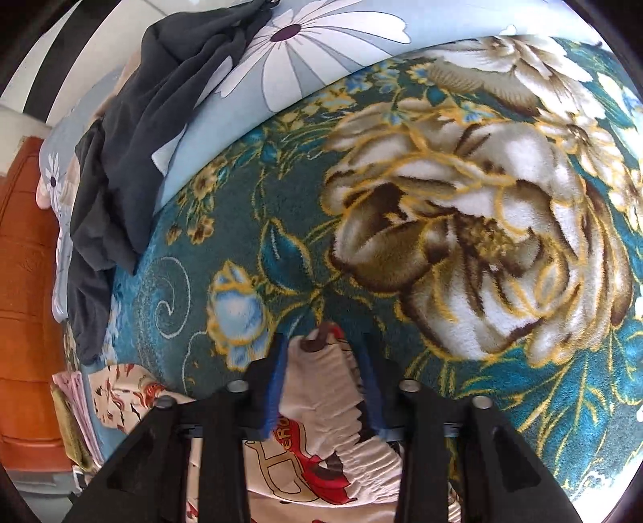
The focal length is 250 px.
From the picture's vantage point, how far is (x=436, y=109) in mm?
136

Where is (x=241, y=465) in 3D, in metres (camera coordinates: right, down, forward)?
(-0.020, 0.047, 0.046)

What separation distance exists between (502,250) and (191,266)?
0.250 meters

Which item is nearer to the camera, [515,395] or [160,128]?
[515,395]

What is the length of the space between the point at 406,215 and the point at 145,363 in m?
0.324

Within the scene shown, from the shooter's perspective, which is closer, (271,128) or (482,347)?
(482,347)

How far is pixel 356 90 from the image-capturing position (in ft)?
0.553

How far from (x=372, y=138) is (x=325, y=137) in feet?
0.128

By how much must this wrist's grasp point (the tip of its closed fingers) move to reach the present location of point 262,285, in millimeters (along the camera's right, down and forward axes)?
(-43, -30, 44)

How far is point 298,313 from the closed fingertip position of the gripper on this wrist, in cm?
3.3

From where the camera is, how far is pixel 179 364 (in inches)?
8.10

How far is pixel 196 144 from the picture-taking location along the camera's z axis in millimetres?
204

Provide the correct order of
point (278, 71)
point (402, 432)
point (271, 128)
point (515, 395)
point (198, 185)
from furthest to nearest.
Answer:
point (198, 185)
point (271, 128)
point (278, 71)
point (515, 395)
point (402, 432)

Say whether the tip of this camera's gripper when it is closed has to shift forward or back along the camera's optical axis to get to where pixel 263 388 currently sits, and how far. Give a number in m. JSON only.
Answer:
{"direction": "back", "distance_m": 0.050}

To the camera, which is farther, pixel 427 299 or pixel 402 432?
pixel 427 299

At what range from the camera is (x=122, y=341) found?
0.282m

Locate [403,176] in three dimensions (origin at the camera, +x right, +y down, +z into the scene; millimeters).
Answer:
(52, -63, 140)

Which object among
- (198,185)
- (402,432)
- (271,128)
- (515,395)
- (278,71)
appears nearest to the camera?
(402,432)

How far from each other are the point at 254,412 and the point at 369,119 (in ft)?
0.637

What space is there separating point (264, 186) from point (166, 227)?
6.05 inches

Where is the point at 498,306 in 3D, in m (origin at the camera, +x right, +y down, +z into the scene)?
(0.095, 0.016, 0.106)

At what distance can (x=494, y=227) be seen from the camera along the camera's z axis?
112 mm

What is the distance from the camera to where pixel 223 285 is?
0.192m

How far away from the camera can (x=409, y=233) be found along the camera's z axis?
0.133 m

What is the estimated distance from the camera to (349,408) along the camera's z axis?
0.093m

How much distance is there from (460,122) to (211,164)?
0.789 feet

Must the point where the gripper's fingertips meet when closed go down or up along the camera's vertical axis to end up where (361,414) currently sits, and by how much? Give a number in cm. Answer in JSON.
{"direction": "down", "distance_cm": 2.1}
